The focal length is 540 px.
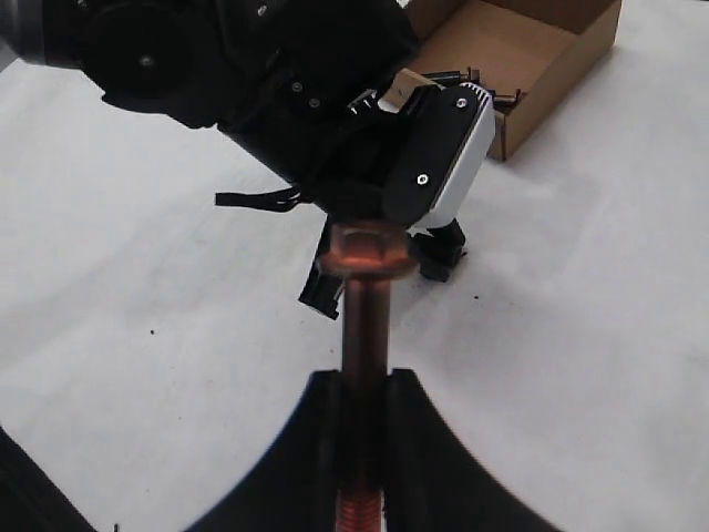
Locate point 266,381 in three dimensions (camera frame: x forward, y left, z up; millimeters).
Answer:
(389, 67, -100)

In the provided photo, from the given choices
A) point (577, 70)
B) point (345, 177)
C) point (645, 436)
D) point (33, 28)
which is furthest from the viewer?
point (577, 70)

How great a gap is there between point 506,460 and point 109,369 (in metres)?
0.30

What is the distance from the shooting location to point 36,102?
599 millimetres

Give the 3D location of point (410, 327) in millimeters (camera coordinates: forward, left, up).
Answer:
(382, -35, -61)

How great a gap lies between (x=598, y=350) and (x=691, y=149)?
0.562 feet

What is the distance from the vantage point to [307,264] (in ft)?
1.40

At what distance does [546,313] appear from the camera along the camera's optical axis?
36.6cm

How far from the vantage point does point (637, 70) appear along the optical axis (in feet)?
1.45

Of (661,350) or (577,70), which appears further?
(577,70)

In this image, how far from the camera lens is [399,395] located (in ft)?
0.31

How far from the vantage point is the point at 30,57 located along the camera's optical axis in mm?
209

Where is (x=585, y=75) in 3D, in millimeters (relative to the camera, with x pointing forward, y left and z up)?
(450, -185, 136)

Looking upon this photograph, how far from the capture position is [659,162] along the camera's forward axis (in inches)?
15.70

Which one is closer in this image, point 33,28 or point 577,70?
point 33,28

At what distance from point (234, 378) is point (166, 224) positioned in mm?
161

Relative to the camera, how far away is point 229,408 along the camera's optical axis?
385 millimetres

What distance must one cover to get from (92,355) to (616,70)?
47.8 cm

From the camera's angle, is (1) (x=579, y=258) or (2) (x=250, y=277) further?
(2) (x=250, y=277)

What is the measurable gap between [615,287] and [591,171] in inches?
3.72

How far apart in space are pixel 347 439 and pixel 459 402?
28.7 cm

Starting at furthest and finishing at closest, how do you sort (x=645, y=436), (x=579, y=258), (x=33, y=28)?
(x=579, y=258)
(x=645, y=436)
(x=33, y=28)

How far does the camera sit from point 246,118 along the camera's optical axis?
23.7cm
